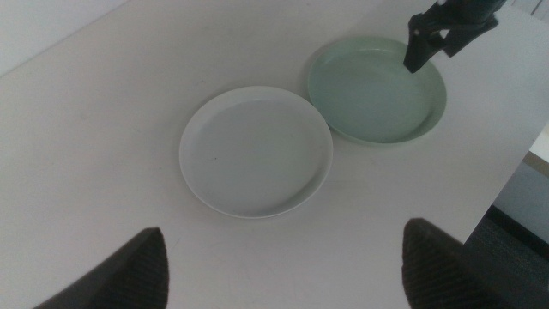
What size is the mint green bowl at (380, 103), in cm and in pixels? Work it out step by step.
True size ≈ 18.9 cm
Edges: (309, 90), (445, 90)
Size in the image = 445 - 309 = 136 px
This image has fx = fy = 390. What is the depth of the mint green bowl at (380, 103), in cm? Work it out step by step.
Distance = focal length · true size / size in the image = 390 · 18.9 / 136 = 54.2 cm
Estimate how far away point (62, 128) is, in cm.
52.1
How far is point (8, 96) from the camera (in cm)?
55.1
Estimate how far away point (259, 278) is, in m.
0.42
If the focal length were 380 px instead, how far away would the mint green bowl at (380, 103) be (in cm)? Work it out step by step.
Distance = focal length · true size / size in the image = 380 · 18.9 / 136 = 52.8 cm
